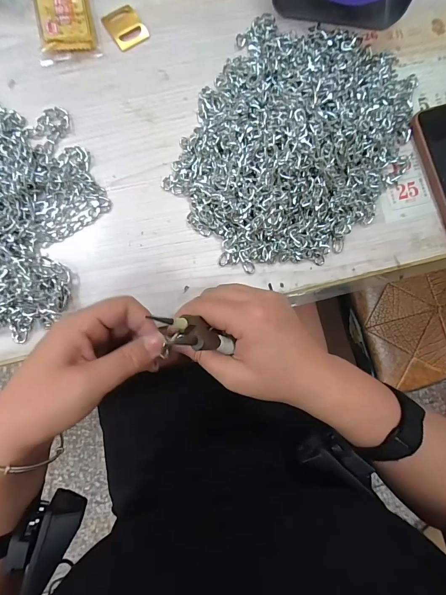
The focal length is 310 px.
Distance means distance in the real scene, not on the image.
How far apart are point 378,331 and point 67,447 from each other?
1018mm

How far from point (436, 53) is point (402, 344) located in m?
0.545

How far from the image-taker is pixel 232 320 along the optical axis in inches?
8.95

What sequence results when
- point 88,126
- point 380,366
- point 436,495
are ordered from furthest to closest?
point 380,366, point 88,126, point 436,495

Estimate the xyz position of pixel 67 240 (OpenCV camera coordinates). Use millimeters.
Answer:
(-163, -59, 326)

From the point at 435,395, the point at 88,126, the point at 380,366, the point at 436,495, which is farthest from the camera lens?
the point at 435,395

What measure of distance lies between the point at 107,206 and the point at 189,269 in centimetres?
11.2

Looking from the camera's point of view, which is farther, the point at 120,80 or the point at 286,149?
the point at 120,80

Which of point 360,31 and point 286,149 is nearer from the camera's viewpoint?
point 286,149

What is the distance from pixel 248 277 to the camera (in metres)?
0.334

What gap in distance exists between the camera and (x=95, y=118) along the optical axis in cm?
34.1

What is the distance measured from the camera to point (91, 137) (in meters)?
0.338

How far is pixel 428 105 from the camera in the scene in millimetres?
362

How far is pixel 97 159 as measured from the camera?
335mm

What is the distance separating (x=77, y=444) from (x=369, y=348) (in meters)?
0.962

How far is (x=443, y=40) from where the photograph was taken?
0.376 metres

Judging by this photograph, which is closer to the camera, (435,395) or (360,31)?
(360,31)

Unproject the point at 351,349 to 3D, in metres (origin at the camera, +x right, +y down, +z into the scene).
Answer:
(0.328, 0.131, 0.794)

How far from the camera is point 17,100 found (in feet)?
1.102

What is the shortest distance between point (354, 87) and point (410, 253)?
185 millimetres

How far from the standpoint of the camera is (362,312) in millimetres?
734

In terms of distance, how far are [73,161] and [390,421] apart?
1.290 feet

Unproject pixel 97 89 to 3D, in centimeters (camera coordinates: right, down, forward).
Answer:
(-13.9, -23.0, 34.5)
